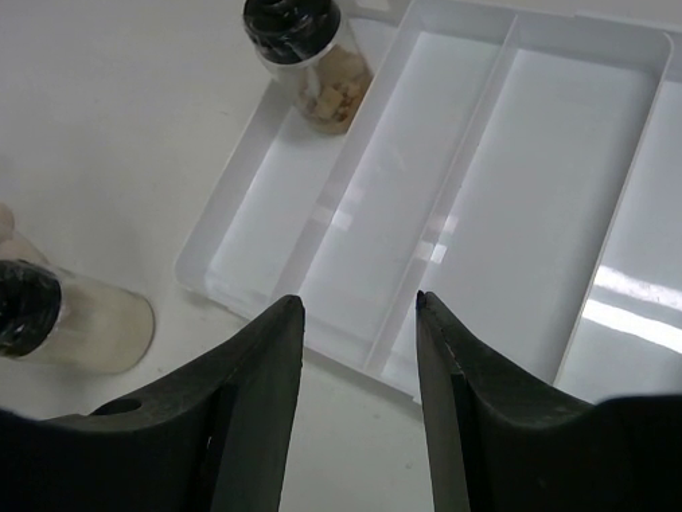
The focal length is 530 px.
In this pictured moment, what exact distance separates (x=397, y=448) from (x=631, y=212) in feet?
0.666

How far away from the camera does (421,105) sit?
15.19 inches

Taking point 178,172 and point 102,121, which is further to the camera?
point 102,121

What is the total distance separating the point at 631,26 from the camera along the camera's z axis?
0.309m

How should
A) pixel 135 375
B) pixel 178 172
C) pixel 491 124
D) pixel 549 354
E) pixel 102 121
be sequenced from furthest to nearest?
pixel 102 121
pixel 178 172
pixel 135 375
pixel 491 124
pixel 549 354

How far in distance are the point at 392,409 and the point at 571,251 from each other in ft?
0.484

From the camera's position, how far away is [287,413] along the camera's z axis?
12.2cm

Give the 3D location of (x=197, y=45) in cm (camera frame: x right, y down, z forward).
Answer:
(-13.2, -19.5, 49.2)

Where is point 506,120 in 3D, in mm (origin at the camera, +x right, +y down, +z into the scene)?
(115, -94, 359)

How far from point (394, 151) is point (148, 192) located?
0.705ft

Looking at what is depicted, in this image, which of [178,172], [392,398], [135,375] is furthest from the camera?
[178,172]

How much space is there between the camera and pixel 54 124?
525 mm

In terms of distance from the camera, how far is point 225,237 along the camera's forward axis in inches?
16.23

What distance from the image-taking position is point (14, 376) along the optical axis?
17.54 inches

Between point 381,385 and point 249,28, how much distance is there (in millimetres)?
235

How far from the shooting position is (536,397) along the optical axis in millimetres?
75

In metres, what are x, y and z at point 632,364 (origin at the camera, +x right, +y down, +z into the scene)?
(0.165, 0.062, 0.290)

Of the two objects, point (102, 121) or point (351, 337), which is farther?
point (102, 121)

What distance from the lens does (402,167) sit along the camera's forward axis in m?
0.377

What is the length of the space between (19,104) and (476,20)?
0.461 m

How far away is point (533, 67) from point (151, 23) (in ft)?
1.219

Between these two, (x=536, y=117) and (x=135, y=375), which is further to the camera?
(x=135, y=375)

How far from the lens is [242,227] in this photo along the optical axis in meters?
0.410
